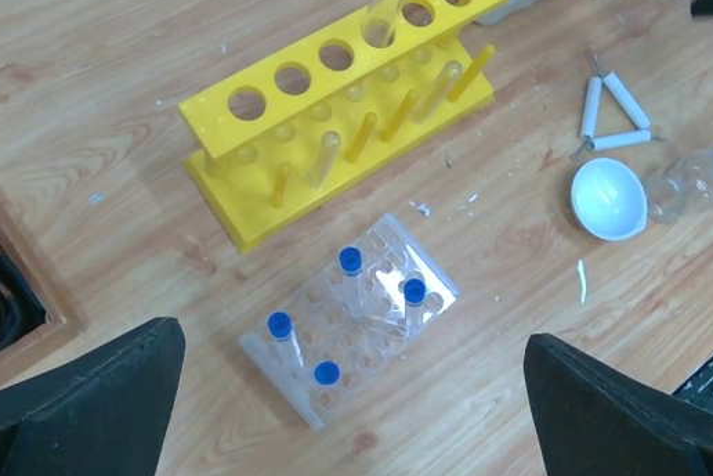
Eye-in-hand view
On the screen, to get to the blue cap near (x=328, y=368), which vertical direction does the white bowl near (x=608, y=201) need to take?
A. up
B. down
B.
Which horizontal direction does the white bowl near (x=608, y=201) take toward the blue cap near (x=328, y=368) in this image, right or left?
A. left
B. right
A.
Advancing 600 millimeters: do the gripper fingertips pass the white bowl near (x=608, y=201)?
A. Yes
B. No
A.
